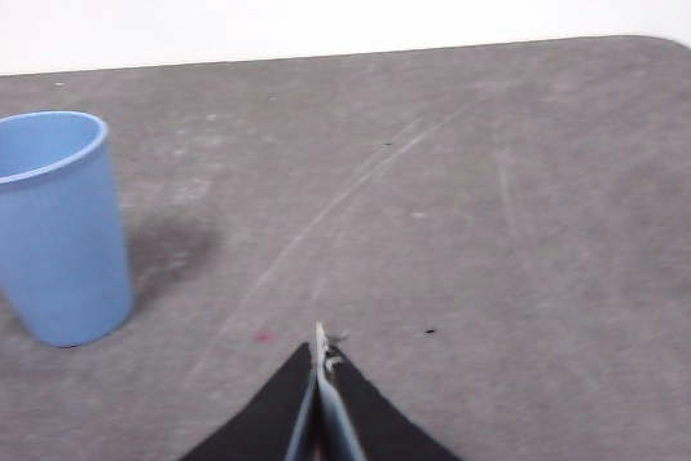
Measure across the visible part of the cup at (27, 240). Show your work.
Real size: about 12.0 cm
Edges: (8, 117), (43, 341)
Apparent size = sqrt((43 - 8)^2 + (341 - 117)^2) = 227 px
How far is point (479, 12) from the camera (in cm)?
71.5
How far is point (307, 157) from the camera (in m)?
0.495
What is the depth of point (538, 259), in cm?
35.4
